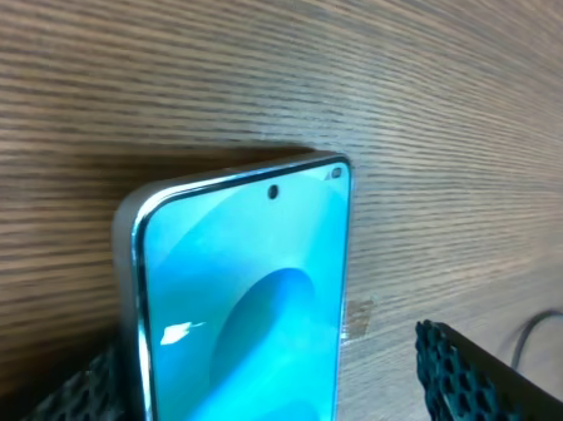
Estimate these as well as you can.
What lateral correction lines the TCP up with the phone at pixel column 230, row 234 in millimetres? Laterally, the phone lies away from the gripper tips by 12 millimeters left.
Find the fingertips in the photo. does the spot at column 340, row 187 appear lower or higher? In the photo, the spot at column 340, row 187 appears higher than the fingertips.
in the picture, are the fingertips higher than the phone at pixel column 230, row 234 No.
